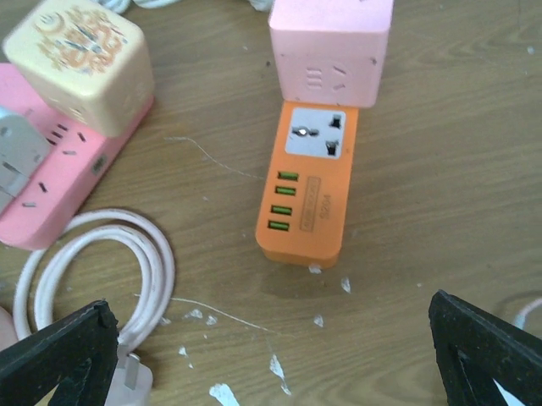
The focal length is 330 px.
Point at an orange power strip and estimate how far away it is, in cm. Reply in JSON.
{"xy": [300, 227], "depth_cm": 18.7}
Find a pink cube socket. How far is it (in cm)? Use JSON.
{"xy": [330, 42], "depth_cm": 16.5}
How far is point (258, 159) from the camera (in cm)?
24.1
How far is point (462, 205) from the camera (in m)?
0.21
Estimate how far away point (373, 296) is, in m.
0.20
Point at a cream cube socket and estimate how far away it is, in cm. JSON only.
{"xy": [81, 55], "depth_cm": 18.0}
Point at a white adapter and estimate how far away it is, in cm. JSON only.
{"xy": [25, 148], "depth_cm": 19.4}
